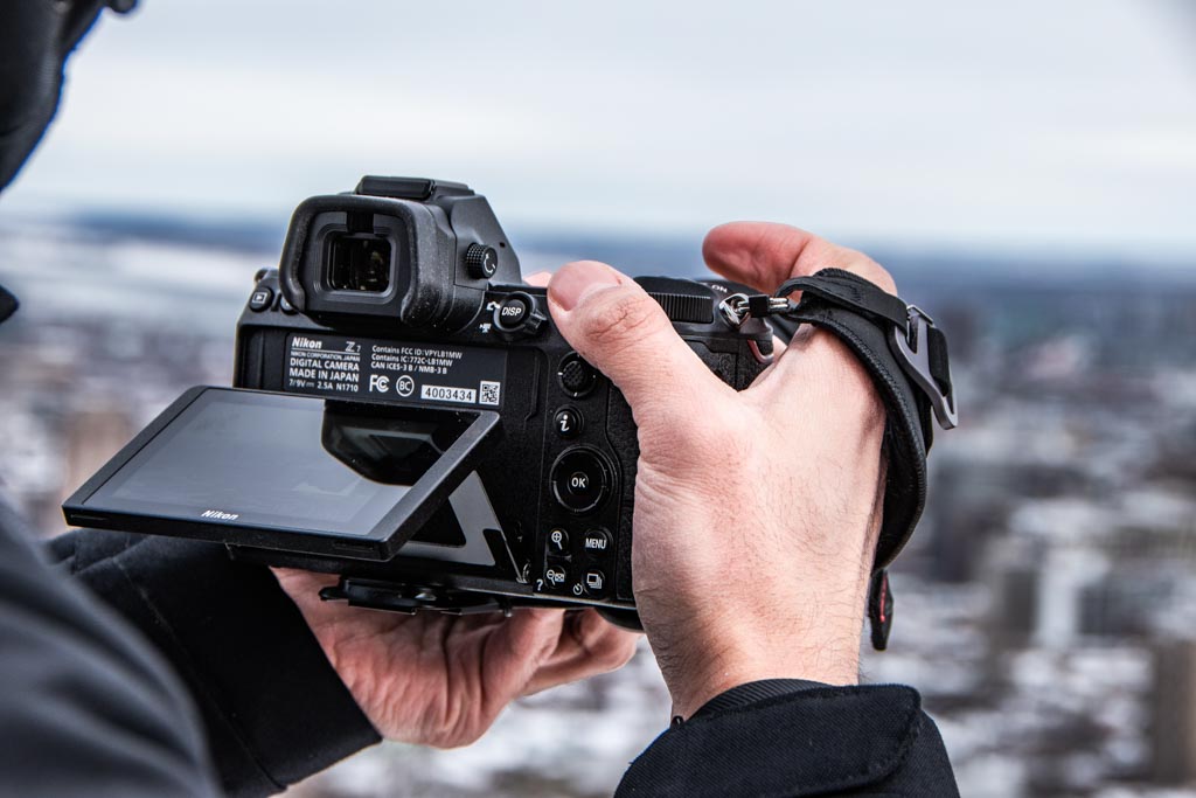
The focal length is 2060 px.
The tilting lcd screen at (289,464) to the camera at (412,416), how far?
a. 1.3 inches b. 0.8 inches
a. 1.3 inches

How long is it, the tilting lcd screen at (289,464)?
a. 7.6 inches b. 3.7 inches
b. 3.7 inches

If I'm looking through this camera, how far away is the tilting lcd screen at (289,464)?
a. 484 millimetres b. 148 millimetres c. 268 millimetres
a. 484 millimetres

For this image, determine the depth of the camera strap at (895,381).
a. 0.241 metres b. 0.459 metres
b. 0.459 metres

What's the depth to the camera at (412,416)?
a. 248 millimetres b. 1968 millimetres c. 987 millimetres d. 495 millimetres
d. 495 millimetres

